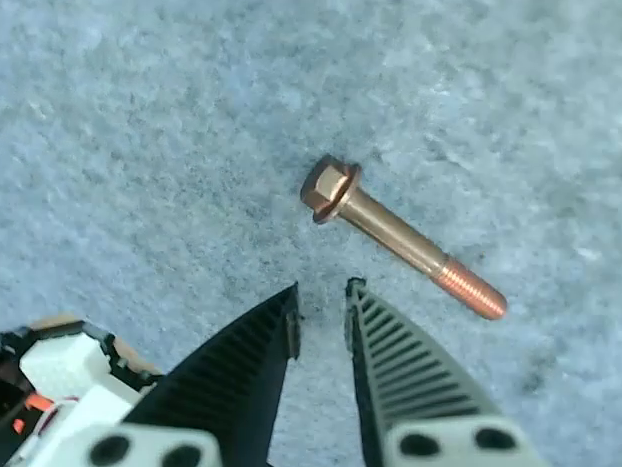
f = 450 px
Give the depth of the copper bolt at pixel [399, 238] relative to the camera.
Roughly 0.138 m
In this picture, how far from the camera is the surface at [520, 357]?
Roughly 0.158 m
From where this photo was taken, how far away is the surface at [556, 83]?
Roughly 0.106 m
Could you tell me how far apart the surface at [229, 41] and the surface at [556, 83] really are?
Roughly 0.082 m
Is the surface at [83, 149] set back farther from the camera than the surface at [229, 41]? (yes/no)
Yes
